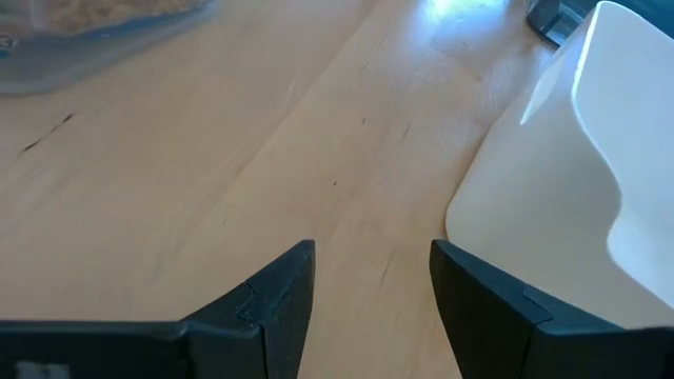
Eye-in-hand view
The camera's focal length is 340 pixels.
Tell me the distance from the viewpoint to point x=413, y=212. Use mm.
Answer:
I'd estimate 177 millimeters.
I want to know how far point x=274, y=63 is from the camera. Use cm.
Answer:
The camera is 19.6 centimeters from point x=274, y=63.
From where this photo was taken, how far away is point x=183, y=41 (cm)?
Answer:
Roughly 18.1 centimeters.
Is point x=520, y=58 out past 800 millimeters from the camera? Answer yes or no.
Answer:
no
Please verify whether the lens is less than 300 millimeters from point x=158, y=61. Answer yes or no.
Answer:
yes
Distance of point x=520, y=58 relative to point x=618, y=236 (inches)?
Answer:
It's about 6.8 inches.
